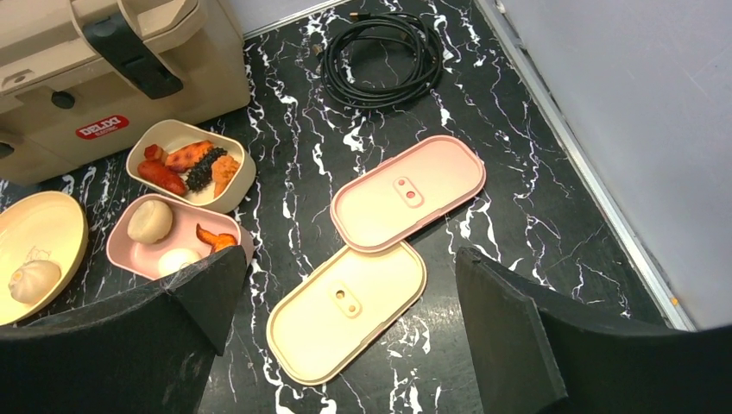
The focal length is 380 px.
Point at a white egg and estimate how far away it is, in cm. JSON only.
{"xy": [176, 254], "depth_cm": 44.1}
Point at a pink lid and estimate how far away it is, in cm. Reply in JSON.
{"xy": [431, 178], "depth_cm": 45.0}
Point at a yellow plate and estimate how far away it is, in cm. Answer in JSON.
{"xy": [44, 230], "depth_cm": 55.9}
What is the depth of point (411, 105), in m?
0.513
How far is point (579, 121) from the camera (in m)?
0.439
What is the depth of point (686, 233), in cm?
33.3
